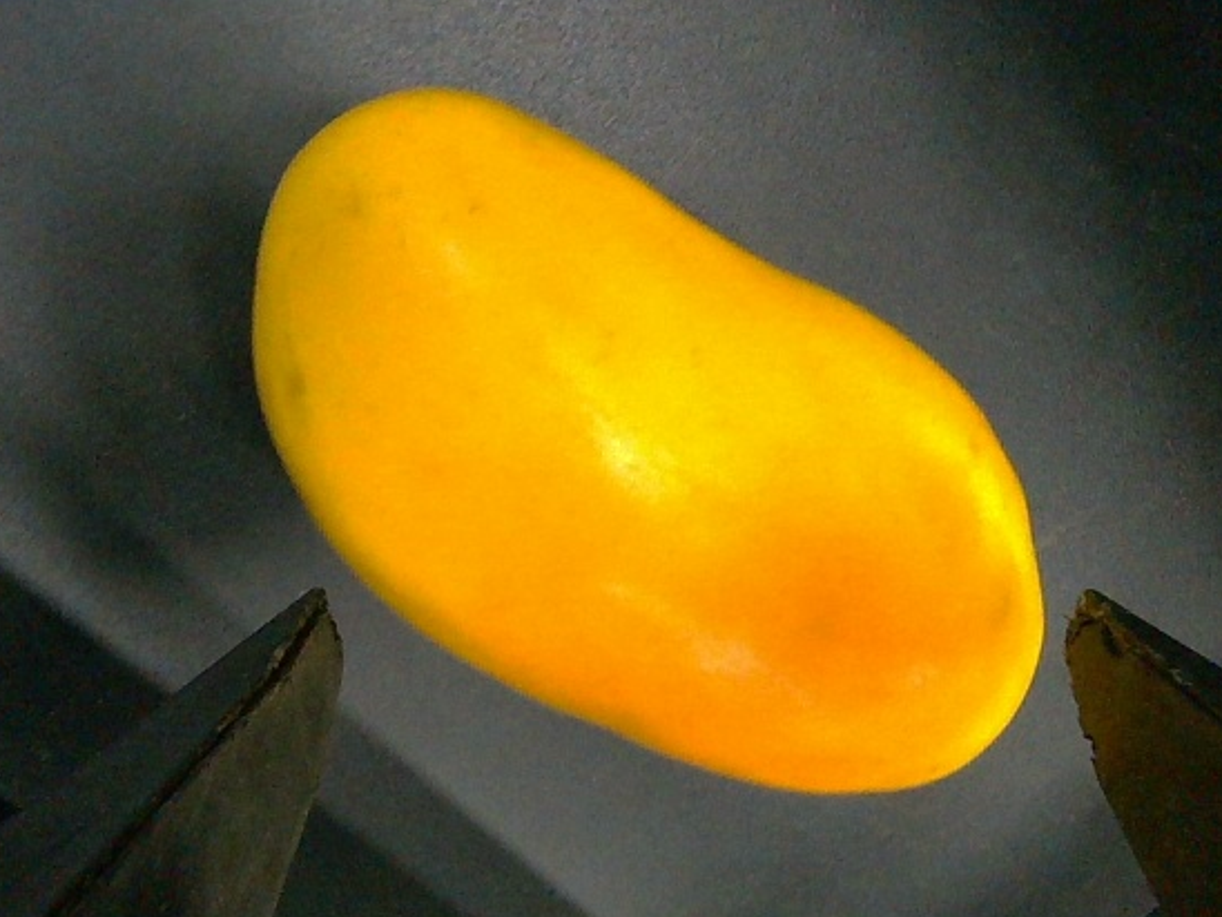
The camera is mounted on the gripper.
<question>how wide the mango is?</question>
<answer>0.052 meters</answer>
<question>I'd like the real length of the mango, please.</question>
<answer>0.099 meters</answer>
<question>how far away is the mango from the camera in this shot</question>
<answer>0.083 meters</answer>
